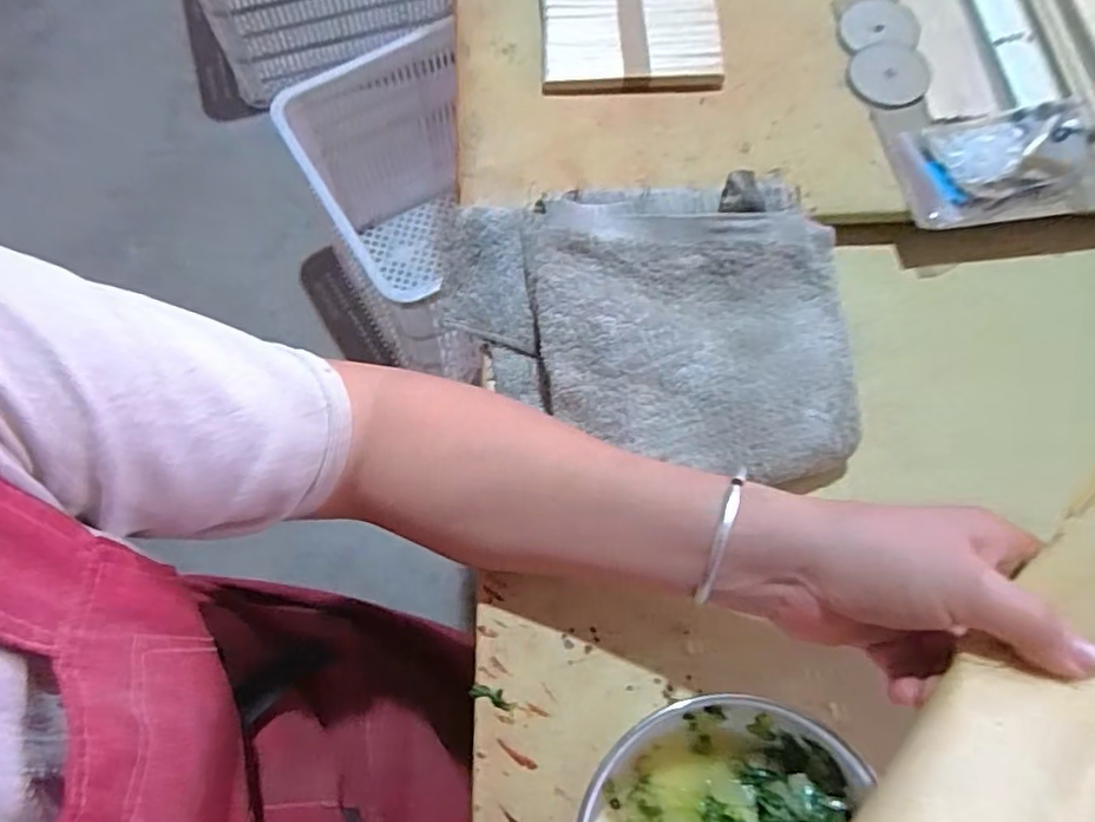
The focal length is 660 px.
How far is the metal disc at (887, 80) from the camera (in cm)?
45.8
